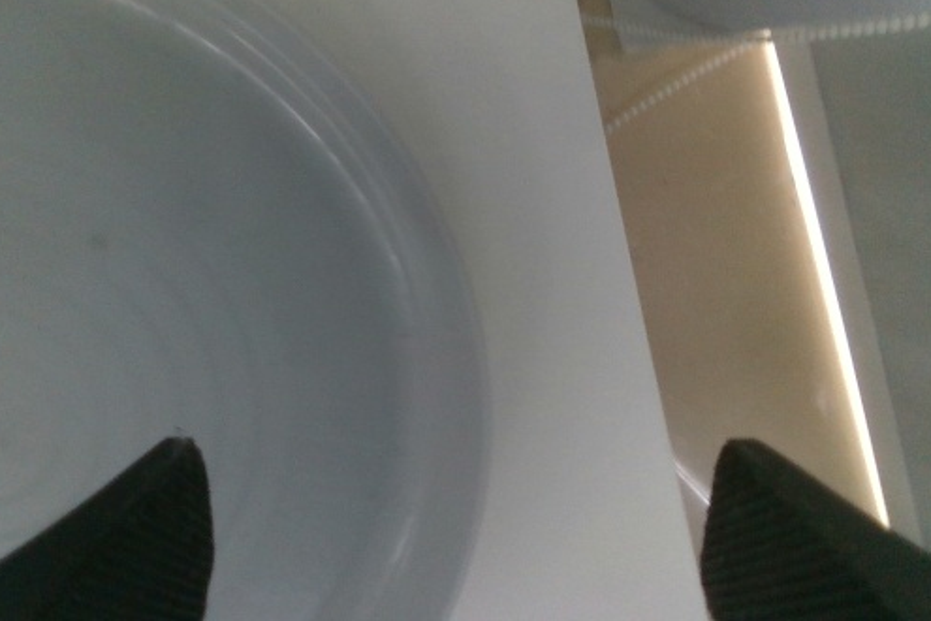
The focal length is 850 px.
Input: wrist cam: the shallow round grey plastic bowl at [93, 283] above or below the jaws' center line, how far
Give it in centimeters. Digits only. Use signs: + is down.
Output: -1.3
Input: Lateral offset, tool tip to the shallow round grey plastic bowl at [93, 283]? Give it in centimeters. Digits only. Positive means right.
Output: -6.8
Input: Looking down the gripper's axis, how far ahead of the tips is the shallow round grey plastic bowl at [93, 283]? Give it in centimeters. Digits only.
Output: 5.3
